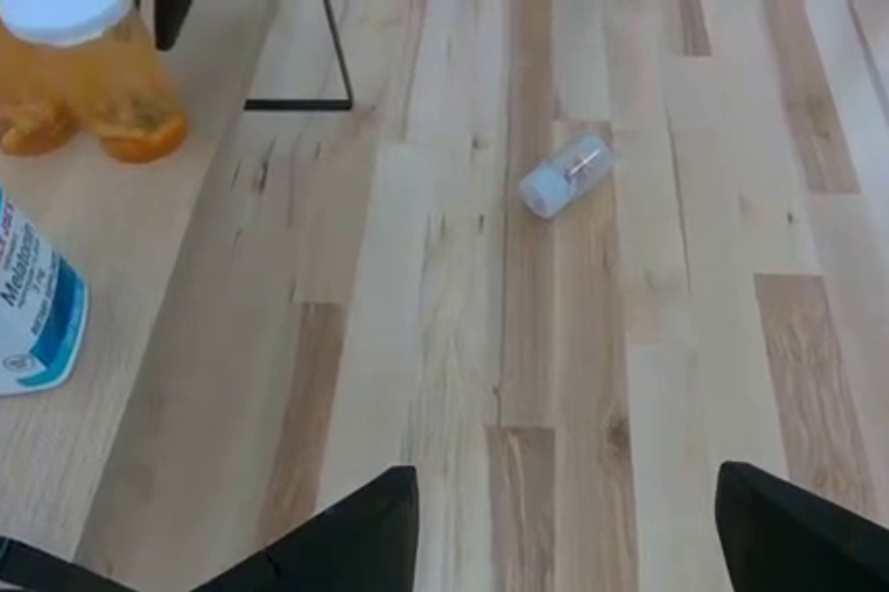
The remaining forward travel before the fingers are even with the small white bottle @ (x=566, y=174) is 38 cm.
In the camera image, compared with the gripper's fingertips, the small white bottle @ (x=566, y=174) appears higher.
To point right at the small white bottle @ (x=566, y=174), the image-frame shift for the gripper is up.
